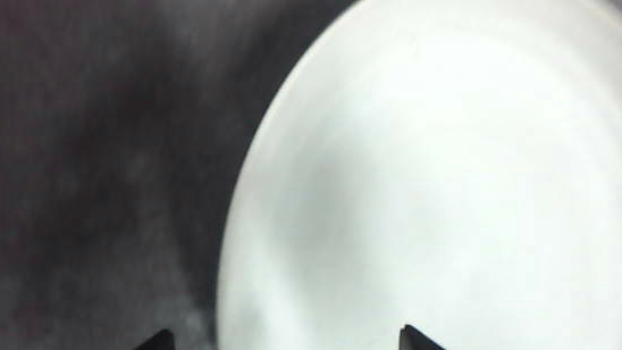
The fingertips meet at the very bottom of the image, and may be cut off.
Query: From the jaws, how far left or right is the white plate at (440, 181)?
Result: right by 5.4 cm
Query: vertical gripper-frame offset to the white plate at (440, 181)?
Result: up by 1.8 cm
